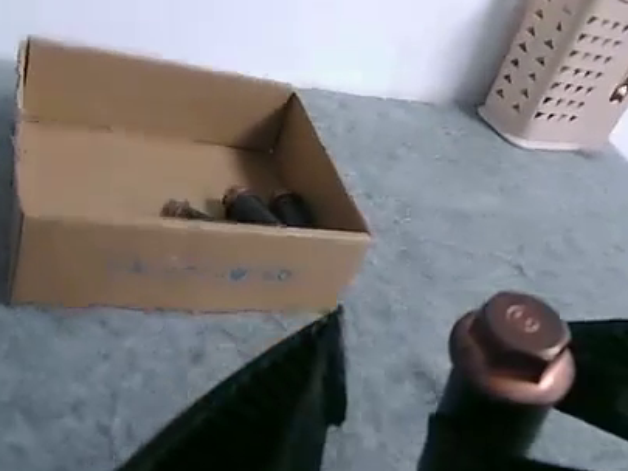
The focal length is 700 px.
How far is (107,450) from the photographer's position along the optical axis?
24.1 centimetres

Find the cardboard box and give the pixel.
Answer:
(171, 264)

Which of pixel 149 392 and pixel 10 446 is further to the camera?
pixel 149 392

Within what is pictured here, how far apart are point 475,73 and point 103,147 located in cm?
38.4

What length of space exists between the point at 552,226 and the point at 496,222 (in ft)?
0.15

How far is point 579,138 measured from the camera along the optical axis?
2.031 feet

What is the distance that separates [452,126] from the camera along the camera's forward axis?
0.52 m

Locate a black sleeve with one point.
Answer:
(489, 419)

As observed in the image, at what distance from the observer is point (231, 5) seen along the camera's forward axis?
1.673ft

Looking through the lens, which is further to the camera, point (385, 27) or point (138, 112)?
point (385, 27)

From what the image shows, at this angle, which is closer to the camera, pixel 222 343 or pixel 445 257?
pixel 222 343

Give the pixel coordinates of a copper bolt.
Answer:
(510,341)

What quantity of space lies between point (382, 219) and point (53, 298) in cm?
18.0

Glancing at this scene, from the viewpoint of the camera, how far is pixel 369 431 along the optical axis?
0.28 m

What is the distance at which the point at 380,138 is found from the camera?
0.47 meters

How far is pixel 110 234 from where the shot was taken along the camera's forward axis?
0.926 feet

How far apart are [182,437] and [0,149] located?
28.7cm

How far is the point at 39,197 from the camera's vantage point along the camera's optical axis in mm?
324

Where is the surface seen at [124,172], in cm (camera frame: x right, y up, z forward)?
(-9.3, 3.1, 35.9)

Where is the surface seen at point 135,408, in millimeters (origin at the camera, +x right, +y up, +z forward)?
(-62, -61, 256)
